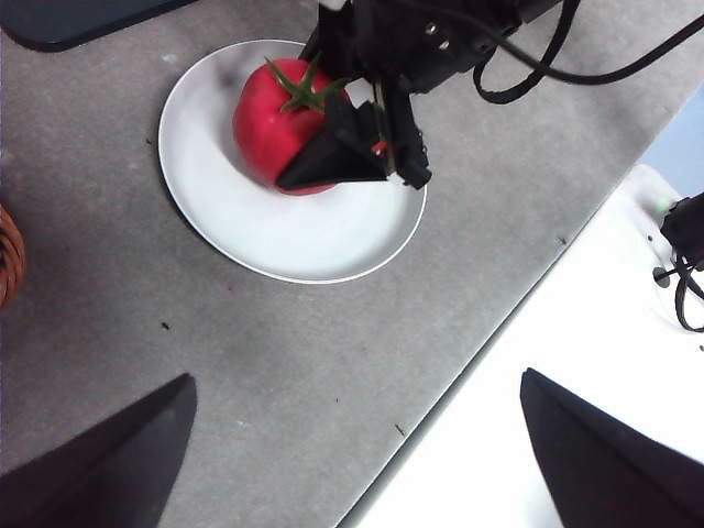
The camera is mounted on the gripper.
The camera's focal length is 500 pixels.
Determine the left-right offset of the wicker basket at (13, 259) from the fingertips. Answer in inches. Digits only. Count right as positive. -6.1
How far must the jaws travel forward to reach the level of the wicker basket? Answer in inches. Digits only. 4.2
